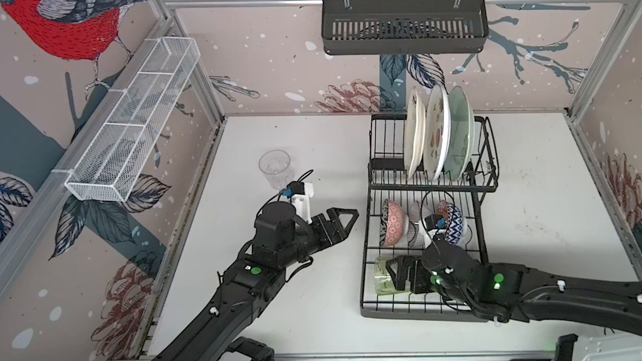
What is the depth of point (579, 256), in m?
0.899
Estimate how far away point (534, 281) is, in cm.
57.3
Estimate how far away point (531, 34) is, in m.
1.070
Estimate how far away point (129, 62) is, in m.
0.853
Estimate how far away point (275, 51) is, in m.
1.106
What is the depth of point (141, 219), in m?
0.890
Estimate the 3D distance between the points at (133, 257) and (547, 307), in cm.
86.9
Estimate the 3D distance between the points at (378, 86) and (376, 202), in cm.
40.2
